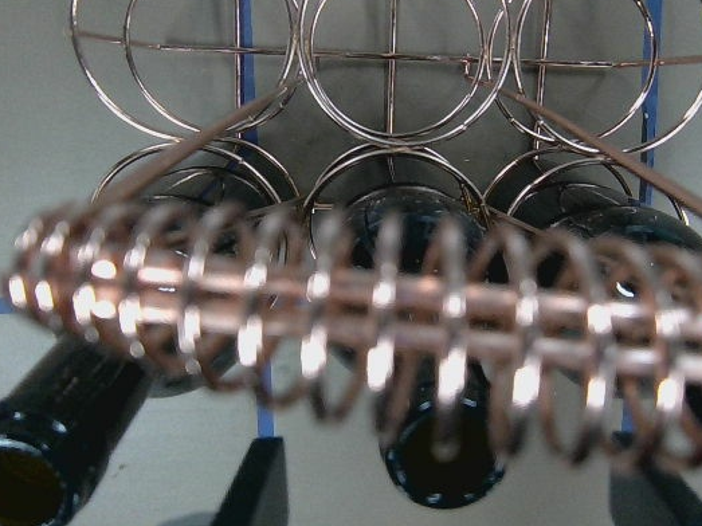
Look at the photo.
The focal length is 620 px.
**How far must the arm move sideways so the gripper is aligned with the bottle at (39, 448) in mm? No need to be exact.**
82 millimetres left

**Range to the bottle at (39, 448) in mm? No need to be exact.**
About 121 millimetres

